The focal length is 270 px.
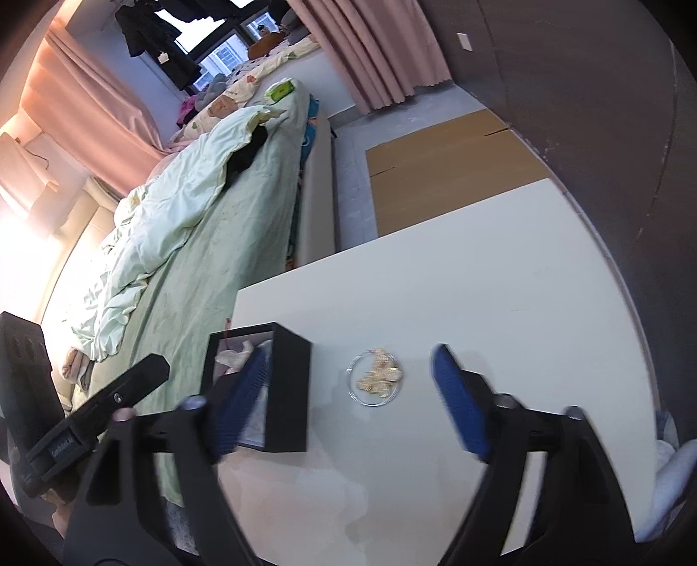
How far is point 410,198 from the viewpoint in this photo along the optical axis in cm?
95.6

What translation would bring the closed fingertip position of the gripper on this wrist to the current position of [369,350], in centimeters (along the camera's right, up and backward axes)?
(1.8, -3.1, -11.3)

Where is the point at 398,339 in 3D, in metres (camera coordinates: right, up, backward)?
(0.044, -0.055, -0.235)

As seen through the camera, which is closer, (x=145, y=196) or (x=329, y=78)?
(x=145, y=196)

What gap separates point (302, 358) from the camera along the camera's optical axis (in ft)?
0.83

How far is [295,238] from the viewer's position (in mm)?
684

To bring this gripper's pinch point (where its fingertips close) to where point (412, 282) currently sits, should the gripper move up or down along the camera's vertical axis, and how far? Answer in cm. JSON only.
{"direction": "up", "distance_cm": 3.2}

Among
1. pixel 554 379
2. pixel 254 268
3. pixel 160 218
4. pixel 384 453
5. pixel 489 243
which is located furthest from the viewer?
pixel 160 218

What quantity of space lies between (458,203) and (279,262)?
0.64m

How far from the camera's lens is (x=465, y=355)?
198mm

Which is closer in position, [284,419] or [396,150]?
[284,419]

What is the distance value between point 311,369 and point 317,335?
0.04 m

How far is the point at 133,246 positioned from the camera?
65.8 centimetres

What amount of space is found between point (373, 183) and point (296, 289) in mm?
898

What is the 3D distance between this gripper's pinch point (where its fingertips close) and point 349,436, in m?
0.13

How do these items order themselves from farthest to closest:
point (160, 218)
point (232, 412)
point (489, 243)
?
point (160, 218) > point (489, 243) > point (232, 412)

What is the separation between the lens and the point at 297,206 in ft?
2.48

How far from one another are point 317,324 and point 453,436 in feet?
0.59

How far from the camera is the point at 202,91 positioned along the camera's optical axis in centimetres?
164.8

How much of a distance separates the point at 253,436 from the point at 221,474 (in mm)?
133

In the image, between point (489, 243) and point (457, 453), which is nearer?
point (457, 453)

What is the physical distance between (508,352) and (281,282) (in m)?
0.28

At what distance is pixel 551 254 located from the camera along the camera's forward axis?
193 mm

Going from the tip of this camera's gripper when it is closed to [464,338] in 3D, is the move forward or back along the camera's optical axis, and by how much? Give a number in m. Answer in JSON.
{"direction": "forward", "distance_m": 0.076}

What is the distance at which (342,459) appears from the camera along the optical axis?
19.8 cm

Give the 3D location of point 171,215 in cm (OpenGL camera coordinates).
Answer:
(-51.1, 18.2, -63.3)

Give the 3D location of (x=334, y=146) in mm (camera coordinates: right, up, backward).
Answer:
(-88, 791, -1473)
